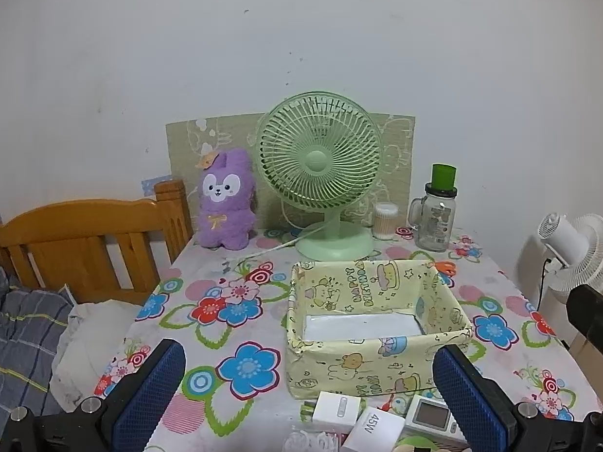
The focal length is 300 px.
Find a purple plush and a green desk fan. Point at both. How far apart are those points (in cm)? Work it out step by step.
Purple plush: pixel (226, 204), depth ≈ 61.7 cm
Green desk fan: pixel (321, 179), depth ≈ 47.7 cm
Gap across the image ≈ 19.6 cm
Depth gap = 61.7 - 47.7 = 14.0 cm
Total distance = sqrt(gap across the image^2 + depth gap^2) = sqrt(19.6^2 + 14.0^2) = 24.1 cm
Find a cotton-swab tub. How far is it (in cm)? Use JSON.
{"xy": [385, 220], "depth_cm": 66.0}
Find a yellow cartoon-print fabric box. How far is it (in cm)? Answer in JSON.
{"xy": [366, 354], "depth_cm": 27.3}
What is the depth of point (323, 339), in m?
0.401
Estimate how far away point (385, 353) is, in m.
0.275
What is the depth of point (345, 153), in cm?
45.3
